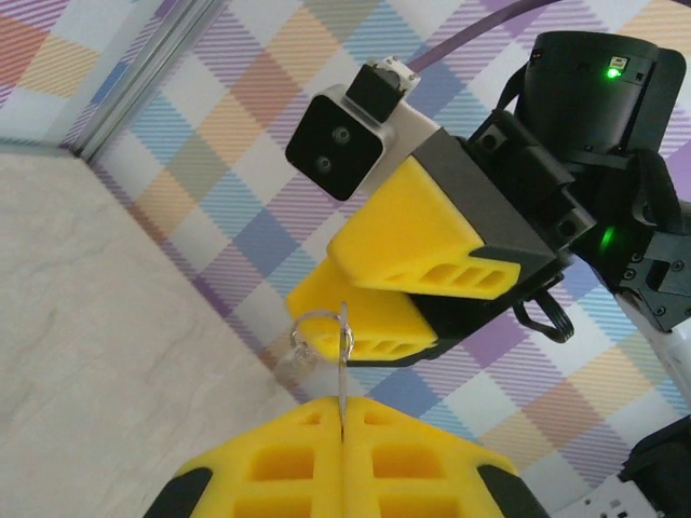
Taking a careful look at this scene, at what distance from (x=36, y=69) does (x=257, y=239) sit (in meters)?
0.381

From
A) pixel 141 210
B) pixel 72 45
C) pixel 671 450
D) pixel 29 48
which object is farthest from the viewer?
pixel 141 210

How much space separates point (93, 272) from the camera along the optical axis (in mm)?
545

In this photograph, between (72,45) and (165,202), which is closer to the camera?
(72,45)

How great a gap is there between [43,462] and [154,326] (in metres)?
0.225

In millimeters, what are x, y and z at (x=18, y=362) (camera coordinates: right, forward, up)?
(-302, 395, -96)

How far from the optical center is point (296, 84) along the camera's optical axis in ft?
2.190

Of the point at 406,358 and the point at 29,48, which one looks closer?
the point at 406,358

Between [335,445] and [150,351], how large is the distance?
52.1cm

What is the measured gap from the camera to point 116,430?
421mm

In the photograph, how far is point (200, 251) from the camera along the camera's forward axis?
2.463 ft

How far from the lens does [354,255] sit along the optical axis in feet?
0.374

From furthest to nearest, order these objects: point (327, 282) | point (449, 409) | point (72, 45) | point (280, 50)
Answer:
point (449, 409)
point (280, 50)
point (72, 45)
point (327, 282)

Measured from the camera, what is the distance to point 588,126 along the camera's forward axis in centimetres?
19.9

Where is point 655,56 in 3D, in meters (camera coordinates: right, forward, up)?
(0.144, 0.191, 0.093)

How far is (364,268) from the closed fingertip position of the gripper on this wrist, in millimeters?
39

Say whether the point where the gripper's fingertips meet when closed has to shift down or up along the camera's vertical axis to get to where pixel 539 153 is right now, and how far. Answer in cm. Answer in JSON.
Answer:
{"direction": "up", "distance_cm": 7.4}

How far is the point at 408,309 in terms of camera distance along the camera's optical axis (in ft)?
0.557

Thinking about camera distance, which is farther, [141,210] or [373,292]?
[141,210]

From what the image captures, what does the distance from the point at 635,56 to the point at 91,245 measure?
0.614 metres

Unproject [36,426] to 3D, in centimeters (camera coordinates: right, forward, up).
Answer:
(-26.6, 36.8, -14.6)

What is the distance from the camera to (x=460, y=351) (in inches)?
27.12

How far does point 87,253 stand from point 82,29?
301 millimetres

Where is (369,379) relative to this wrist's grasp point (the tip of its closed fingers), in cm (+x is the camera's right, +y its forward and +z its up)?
(5.1, 63.4, -16.9)

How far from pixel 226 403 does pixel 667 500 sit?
0.474 meters

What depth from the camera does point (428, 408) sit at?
715mm

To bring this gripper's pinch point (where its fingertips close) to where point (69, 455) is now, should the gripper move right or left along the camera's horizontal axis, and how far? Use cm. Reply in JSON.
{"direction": "left", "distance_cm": 24.0}
